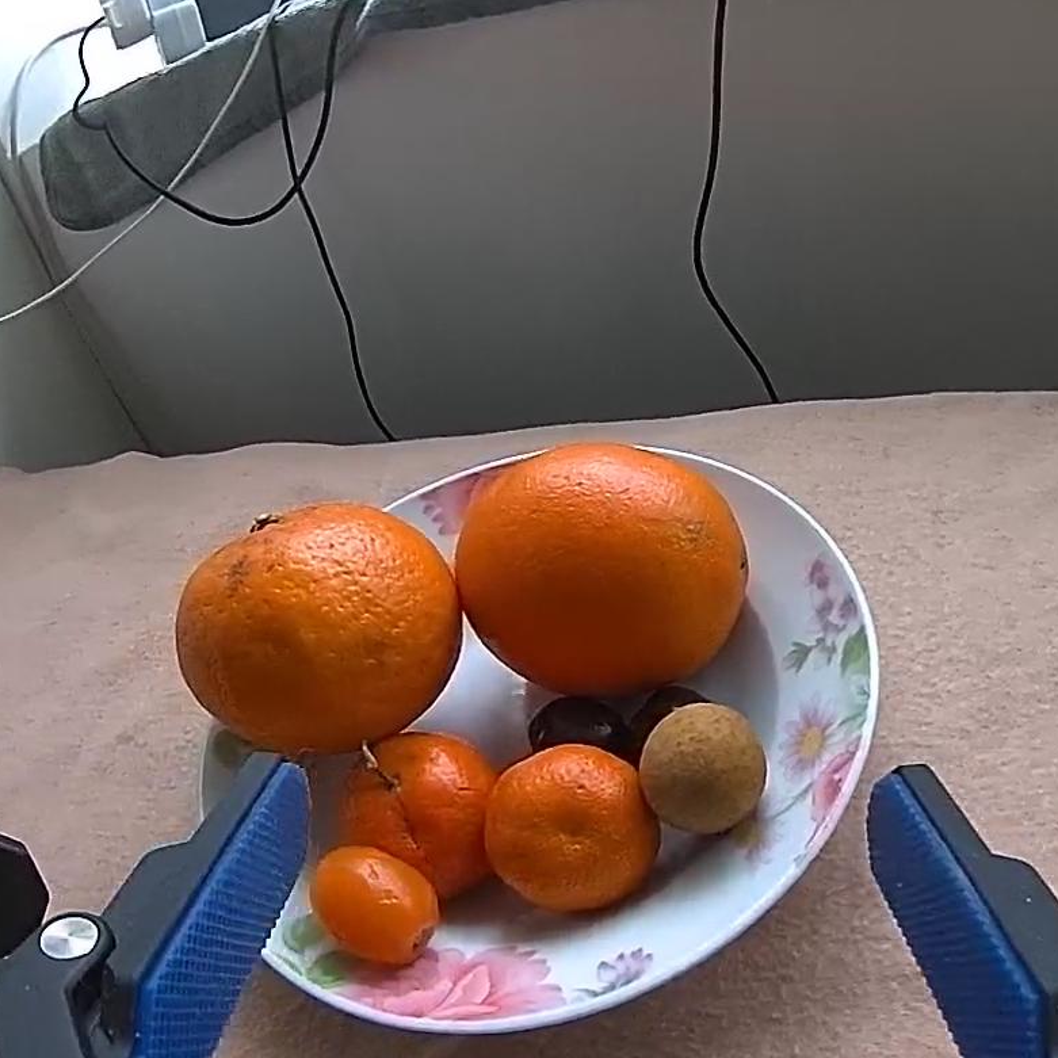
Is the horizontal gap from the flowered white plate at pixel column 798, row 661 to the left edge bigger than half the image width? Yes.
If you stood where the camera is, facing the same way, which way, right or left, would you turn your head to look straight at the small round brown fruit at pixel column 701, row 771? Right.
